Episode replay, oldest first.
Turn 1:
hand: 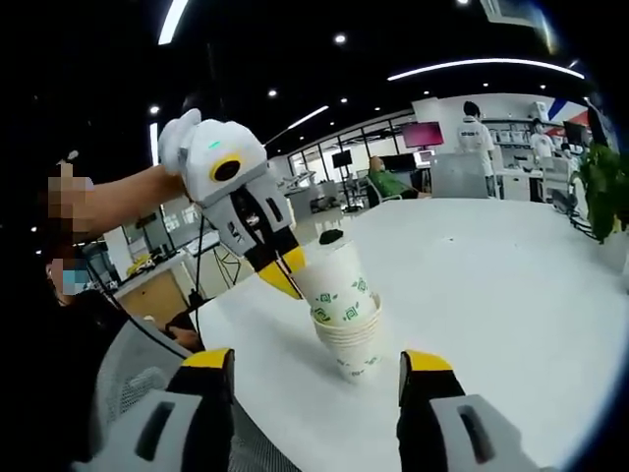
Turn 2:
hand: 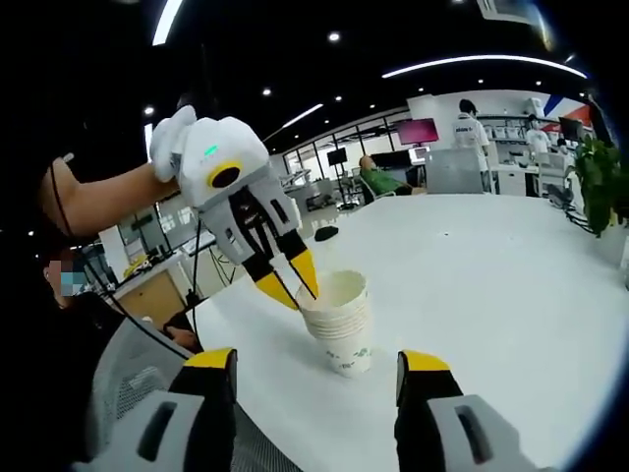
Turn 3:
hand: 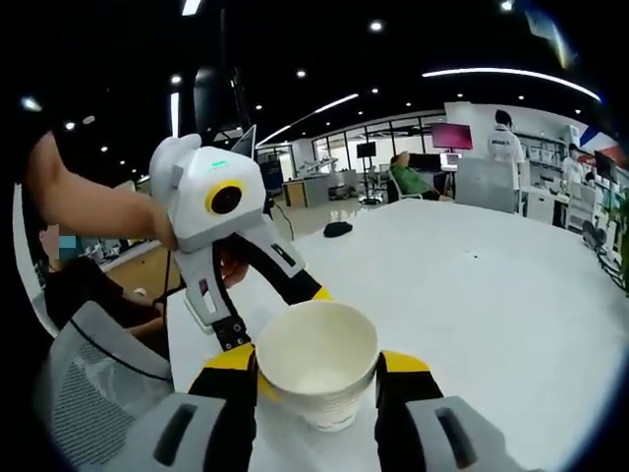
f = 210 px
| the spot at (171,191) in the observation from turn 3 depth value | 12 centimeters |
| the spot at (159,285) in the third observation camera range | 143 centimeters |
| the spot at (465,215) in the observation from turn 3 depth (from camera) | 68 centimeters |
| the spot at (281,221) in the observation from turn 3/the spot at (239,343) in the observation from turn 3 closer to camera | the spot at (239,343) in the observation from turn 3 |
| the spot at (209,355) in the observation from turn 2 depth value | 9 centimeters |
